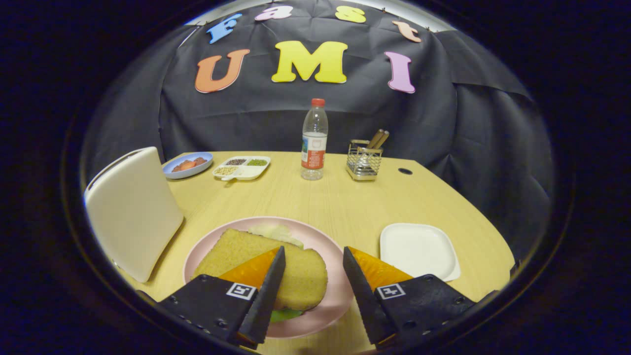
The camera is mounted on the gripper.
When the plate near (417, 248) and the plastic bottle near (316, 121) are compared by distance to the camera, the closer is the plate.
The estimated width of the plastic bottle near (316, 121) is 5.7 centimetres.
